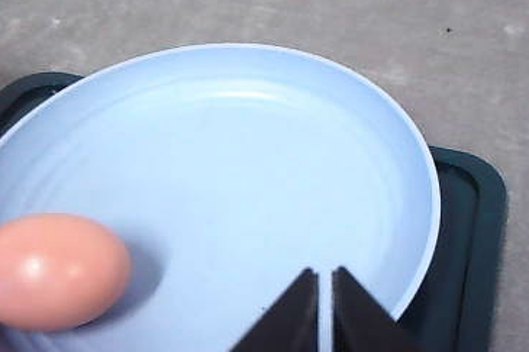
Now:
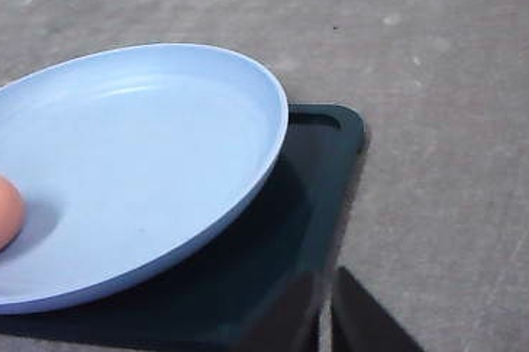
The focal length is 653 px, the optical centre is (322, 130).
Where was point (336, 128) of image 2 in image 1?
[474, 189]
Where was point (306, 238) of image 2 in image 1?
[457, 349]
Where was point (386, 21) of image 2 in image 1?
[508, 29]
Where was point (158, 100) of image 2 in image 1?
[262, 116]
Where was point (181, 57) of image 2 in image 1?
[293, 66]
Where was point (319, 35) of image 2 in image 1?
[432, 38]
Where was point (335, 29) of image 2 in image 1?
[450, 33]
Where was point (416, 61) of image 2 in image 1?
out of view
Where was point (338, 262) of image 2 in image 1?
out of view
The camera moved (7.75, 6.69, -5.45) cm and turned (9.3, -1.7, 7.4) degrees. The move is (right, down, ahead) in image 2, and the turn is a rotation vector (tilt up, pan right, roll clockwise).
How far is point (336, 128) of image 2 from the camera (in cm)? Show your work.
Match in image 1: (474, 189)
Lens distortion: small
With the camera's turn undone = (474, 189) rotated by (-9.3, 1.7, -7.4) degrees = (512, 277)
Parallax in x = 512 - 336 = 176 px
Pixels from centre = 512 - 322 = 190 px
Depth = (focal length · move right - pixels from centre · move ahead) / parallax = (653 · 7.75 - 190 · (-5.45)) / 176 = (5060.75 - (-1035.5)) / 176 = 6096.25 / 176 = 34.6 cm
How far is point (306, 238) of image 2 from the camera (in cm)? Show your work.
Match in image 1: (457, 349)
Lens distortion: small
With the camera's turn undone = (457, 349) rotated by (-9.3, 1.7, -7.4) degrees = (524, 454)
Parallax in x = 524 - 306 = 218 px
Pixels from centre = 524 - 322 = 202 px
Depth = (focal length · move right - pixels from centre · move ahead) / parallax = (653 · 7.75 - 202 · (-5.45)) / 218 = (5060.75 - (-1100.9)) / 218 = 6161.65 / 218 = 28.3 cm
